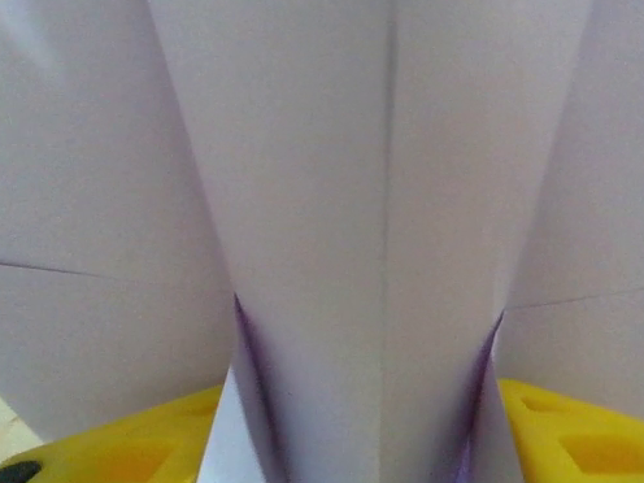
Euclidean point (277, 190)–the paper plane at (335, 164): 0.4 inches
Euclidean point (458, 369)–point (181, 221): 2.0 inches
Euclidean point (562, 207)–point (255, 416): 2.5 inches
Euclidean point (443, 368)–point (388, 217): 1.2 inches
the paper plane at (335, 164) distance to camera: 2.6 inches
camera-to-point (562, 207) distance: 3.0 inches
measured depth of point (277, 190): 2.8 inches
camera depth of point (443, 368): 3.2 inches
